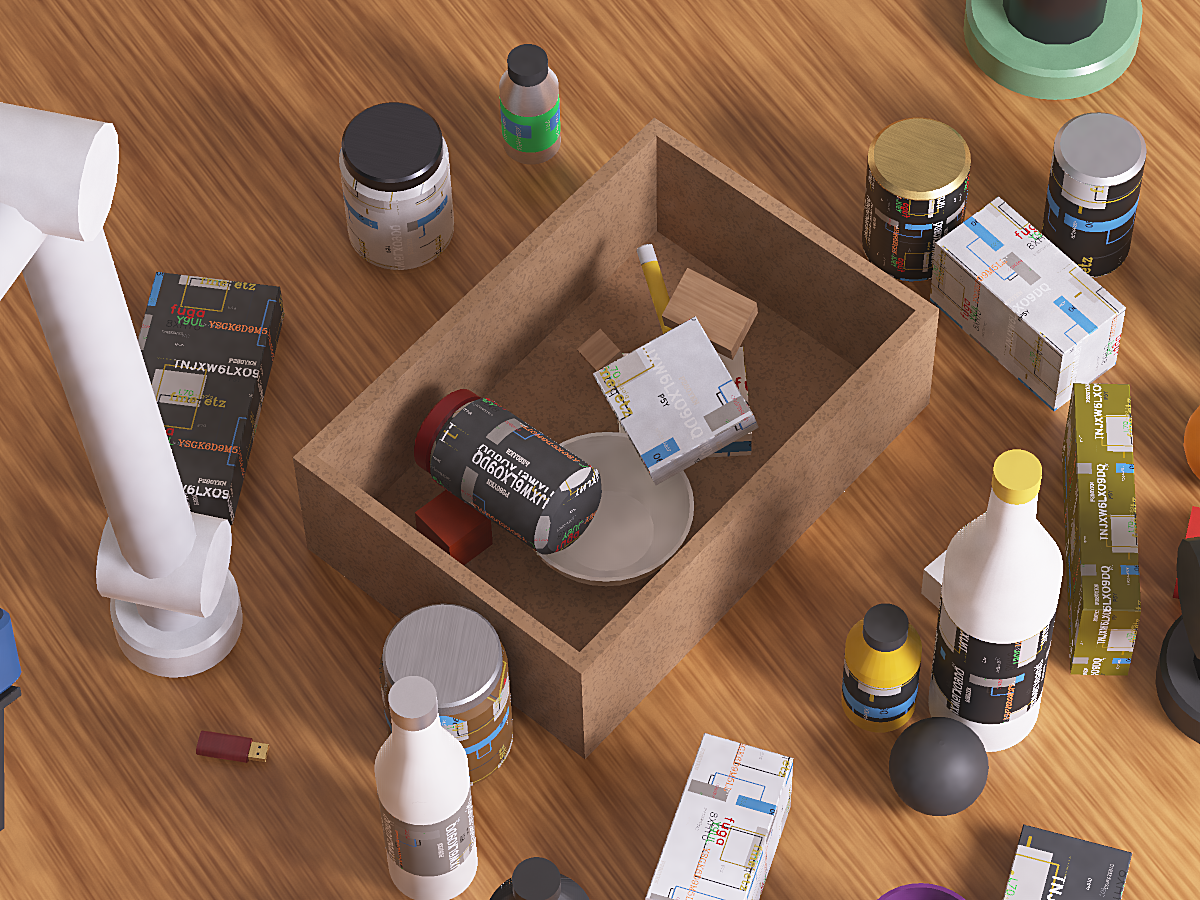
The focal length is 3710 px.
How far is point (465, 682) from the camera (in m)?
2.430
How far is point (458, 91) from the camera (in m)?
2.842
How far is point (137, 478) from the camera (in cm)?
235.6
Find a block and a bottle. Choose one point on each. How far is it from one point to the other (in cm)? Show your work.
Block: at (711, 311), depth ~ 261.4 cm
Bottle: at (529, 106), depth ~ 274.4 cm
Gap across the image ~ 20.4 cm
Depth gap = 274.4 - 261.4 = 13.0 cm
Distance = sqrt(gap across the image**2 + depth gap**2) = sqrt(20.4**2 + 13.0**2) = 24.2 cm
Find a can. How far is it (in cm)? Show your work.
Position in the image: (1094, 190)
Edge pixels: (1048, 186), (1137, 201)
Span in the image = sqrt((1137 - 1048)**2 + (201 - 186)**2) = 90 px
Real span ~ 6.4 cm
Depth = focal length * real span / span in the image = 3710 * 6.4 / 90 = 263.8 cm
